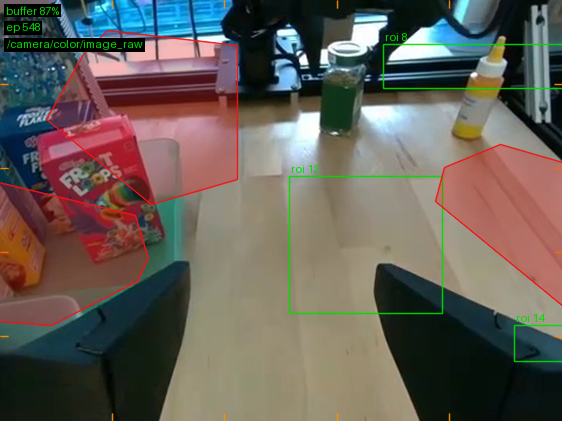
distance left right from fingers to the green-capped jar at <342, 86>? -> right by 10.3 cm
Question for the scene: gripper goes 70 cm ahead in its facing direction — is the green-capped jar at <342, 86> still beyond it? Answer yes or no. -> no
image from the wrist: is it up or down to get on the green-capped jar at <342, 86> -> up
